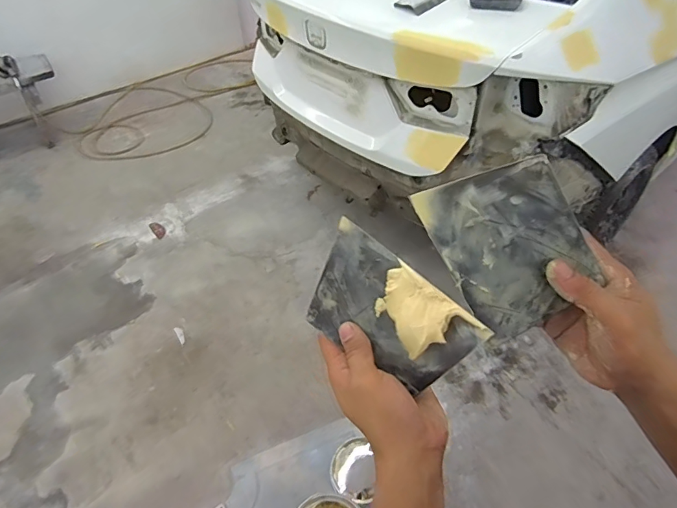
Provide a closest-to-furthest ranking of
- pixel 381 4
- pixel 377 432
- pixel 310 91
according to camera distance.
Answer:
pixel 377 432 → pixel 381 4 → pixel 310 91

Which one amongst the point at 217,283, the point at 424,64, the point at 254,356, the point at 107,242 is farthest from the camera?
the point at 107,242

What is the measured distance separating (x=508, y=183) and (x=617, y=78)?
1530mm

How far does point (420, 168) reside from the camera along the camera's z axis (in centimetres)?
138.1

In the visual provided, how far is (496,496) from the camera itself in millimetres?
1452

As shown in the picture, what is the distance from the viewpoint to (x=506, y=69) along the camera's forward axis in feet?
3.78

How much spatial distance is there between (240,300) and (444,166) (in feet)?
4.07

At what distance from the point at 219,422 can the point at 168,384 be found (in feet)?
0.93

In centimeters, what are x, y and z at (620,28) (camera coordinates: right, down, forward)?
(88.5, -70.8, 138.5)

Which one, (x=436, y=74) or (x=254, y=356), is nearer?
(x=436, y=74)

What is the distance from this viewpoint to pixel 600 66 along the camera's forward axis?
1.50m

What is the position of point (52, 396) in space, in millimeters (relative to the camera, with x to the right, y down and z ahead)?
(-1123, 558, 1768)

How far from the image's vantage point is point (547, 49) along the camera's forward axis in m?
1.16

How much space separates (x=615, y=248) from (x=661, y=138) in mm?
571

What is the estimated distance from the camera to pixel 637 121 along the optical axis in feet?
5.75

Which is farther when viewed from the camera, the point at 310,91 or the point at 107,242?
the point at 107,242

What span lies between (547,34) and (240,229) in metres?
1.76

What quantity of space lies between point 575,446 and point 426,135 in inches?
47.79

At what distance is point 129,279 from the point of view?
6.989 feet

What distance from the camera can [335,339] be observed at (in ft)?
1.27

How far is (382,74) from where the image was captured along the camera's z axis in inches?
53.31

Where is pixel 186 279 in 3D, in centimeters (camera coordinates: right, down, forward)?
(-73.2, 12.4, 216.9)

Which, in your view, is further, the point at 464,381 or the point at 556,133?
the point at 464,381
